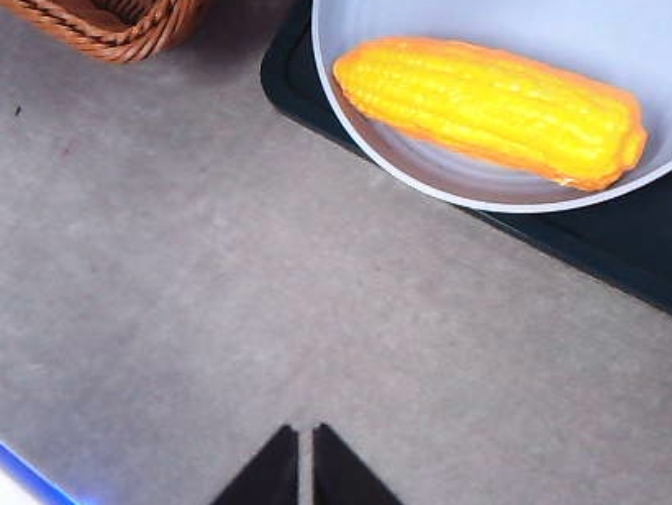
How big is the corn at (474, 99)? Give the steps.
Real span ≈ 13.7 cm
Endpoints: (338, 60), (645, 150)
Span in pixels = √((645 - 338)² + (150 - 60)²) = 320 px
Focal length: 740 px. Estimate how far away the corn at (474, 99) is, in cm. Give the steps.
Depth = focal length × real span / span in pixels = 740 × 13.7 / 320 = 31.7 cm
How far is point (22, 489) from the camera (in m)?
0.372
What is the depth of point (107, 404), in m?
0.369
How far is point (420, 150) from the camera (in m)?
0.346
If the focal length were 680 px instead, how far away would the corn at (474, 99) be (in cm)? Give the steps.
Depth = focal length × real span / span in pixels = 680 × 13.7 / 320 = 29.1 cm
